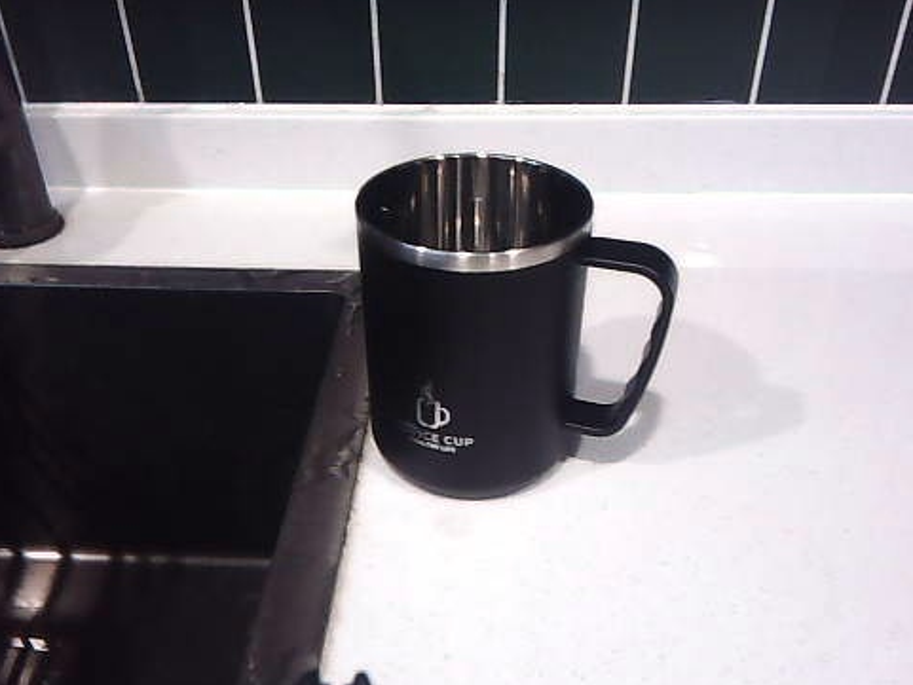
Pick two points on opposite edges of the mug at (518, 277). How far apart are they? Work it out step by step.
Physical span ≈ 12.6 cm
Edge pixels: (510, 156), (533, 479)
Span in pixels = sqrt((533 - 510)^2 + (479 - 156)^2) = 324 px
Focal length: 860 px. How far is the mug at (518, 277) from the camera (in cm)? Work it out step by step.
Depth = focal length * physical span / span in pixels = 860 * 12.6 / 324 = 33.4 cm
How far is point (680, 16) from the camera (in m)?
0.507
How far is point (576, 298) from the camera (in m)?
0.302
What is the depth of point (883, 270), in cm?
47.6
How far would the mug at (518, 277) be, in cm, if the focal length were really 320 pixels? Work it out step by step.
Depth = focal length * physical span / span in pixels = 320 * 12.6 / 324 = 12.4 cm
